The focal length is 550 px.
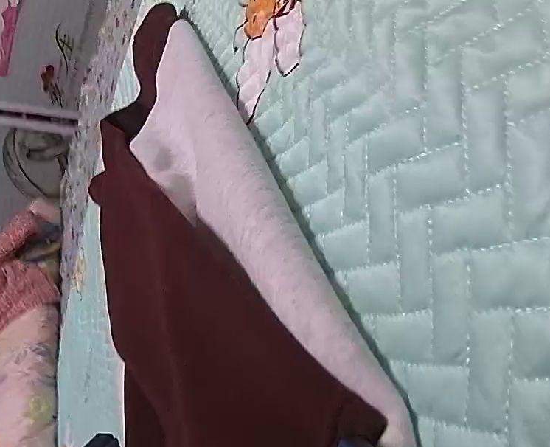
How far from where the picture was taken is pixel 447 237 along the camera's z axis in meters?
0.140

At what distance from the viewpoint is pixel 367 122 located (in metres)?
0.185

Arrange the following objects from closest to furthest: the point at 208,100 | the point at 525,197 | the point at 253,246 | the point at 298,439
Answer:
the point at 525,197 < the point at 298,439 < the point at 253,246 < the point at 208,100

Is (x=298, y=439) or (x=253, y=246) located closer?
(x=298, y=439)

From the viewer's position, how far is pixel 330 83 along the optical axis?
0.705 feet

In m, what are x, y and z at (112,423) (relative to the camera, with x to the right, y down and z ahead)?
(-0.170, 0.206, 0.529)

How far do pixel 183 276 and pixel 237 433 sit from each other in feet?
0.288

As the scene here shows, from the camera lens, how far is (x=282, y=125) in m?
0.253

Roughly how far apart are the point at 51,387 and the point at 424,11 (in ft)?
4.109

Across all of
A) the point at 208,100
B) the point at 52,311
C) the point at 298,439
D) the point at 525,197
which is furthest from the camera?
the point at 52,311

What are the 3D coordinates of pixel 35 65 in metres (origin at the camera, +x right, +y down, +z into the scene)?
(-1.052, -0.750, 2.254)

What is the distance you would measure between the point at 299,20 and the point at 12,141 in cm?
251.6

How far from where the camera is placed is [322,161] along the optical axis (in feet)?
0.692

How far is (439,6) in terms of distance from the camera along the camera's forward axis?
0.155 meters

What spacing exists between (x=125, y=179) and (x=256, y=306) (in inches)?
7.50

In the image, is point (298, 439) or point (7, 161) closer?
point (298, 439)

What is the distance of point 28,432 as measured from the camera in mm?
1042

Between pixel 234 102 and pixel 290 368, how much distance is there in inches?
7.43

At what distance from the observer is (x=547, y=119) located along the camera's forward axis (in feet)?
0.373

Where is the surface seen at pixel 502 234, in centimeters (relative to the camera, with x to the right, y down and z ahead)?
(5.4, 0.1, 12.3)

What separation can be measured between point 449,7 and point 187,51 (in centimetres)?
27.1

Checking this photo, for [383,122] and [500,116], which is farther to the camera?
[383,122]

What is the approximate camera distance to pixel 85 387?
776 millimetres
